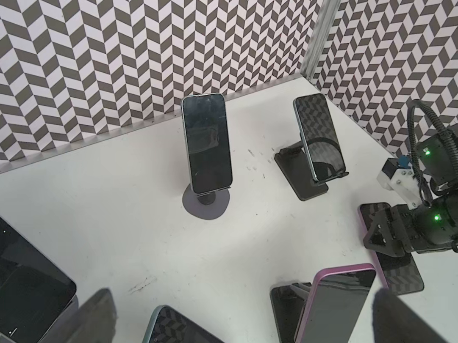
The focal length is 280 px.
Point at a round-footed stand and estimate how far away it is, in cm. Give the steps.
Position in the image: (208, 206)
Edges: (182, 200), (227, 205)
Apparent size = √((227 - 182)² + (205 - 200)²) = 45 px
Real size ≈ 8.2 cm
Depth = focal length × real size / apparent size = 280 × 8.2 / 45 = 51.0 cm
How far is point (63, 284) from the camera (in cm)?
33.4
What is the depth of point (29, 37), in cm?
42.5
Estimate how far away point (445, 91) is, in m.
0.632
